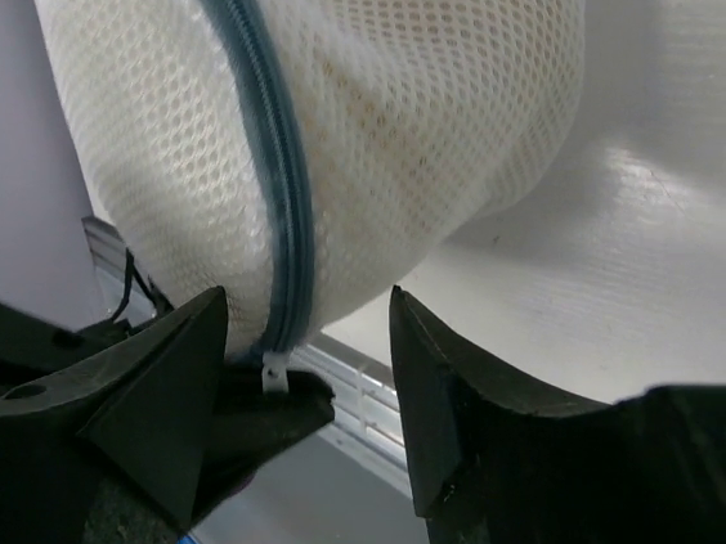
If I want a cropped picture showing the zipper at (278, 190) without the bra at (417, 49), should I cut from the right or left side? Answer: right
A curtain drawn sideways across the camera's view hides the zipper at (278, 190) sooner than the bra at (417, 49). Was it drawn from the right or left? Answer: left
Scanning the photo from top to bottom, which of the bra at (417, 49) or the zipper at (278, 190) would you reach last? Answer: the zipper
